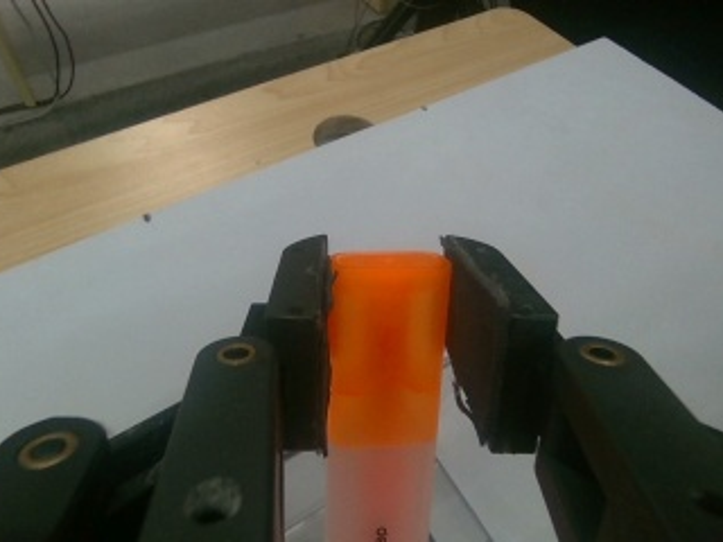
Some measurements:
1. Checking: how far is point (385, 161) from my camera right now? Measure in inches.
Approximately 12.4 inches
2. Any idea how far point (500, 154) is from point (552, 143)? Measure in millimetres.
Approximately 41 millimetres
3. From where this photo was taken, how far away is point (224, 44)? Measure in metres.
Approximately 1.556 metres
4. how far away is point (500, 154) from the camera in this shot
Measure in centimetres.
Approximately 33.1 centimetres
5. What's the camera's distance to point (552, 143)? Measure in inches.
Approximately 13.5 inches
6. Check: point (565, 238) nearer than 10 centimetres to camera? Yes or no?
No
